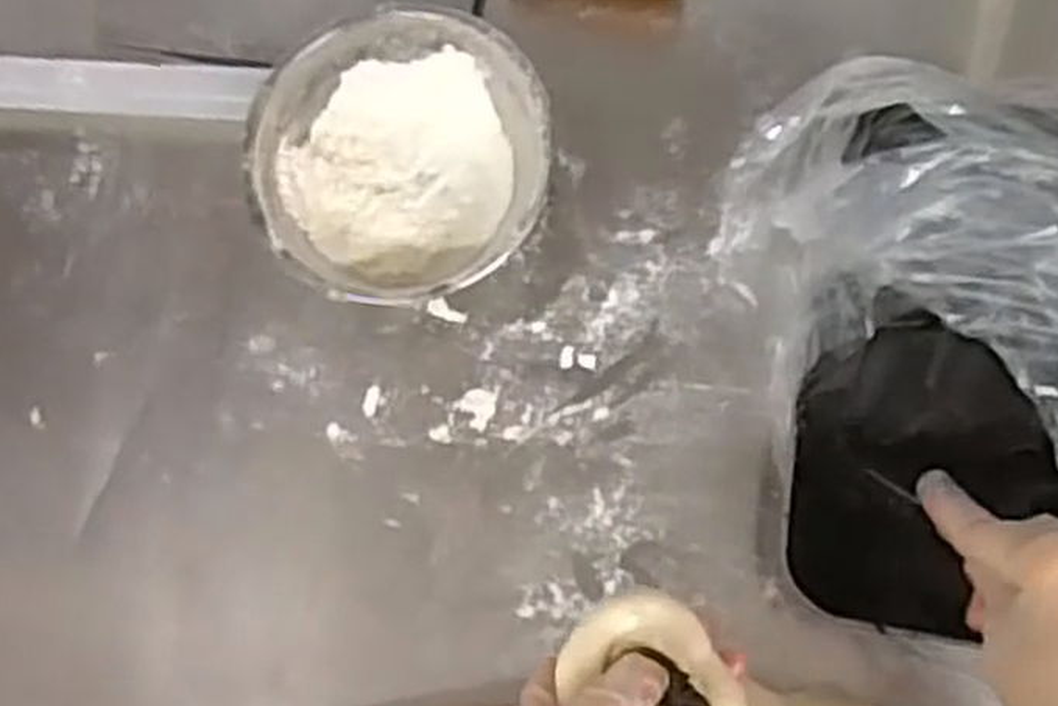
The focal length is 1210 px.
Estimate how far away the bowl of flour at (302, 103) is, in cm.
60.3
